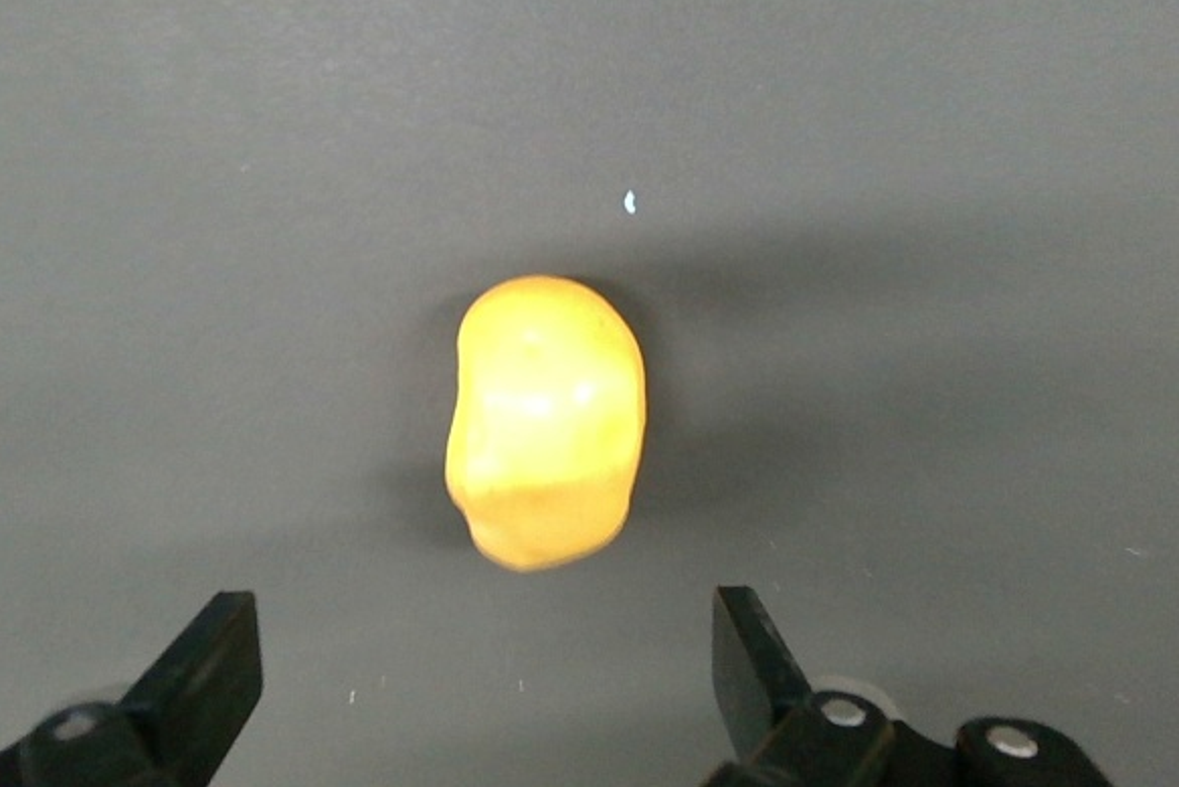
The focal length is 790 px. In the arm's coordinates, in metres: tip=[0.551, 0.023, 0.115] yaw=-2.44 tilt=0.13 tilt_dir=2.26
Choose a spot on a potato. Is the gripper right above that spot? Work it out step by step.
Potato: pixel (547, 423)
Going straight down, the gripper lands at: (503, 501)
Gap right in the picture ≈ 0.013 m
Gap up in the picture ≈ 0.024 m
Picture right, in the arm's axes = (cos(yaw), sin(yaw)) = (cos(-2.44), sin(-2.44)) = (-0.764, -0.645)
Picture up, in the arm's axes = (-sin(yaw), cos(yaw)) = (0.645, -0.764)
Move = gap right · picture right + gap up · picture up = 0.013 · (-0.764, -0.645) + 0.024 · (0.645, -0.764) = (0.006, -0.027) m
New position = tip + move = (0.551, 0.023) + (0.006, -0.027) = (0.557, -0.004) m
Length of the move = √(0.006² + (-0.027)²) = 0.028 m
Lined up (within 0.02 m)? 0.028 ≥ 0.02, so no
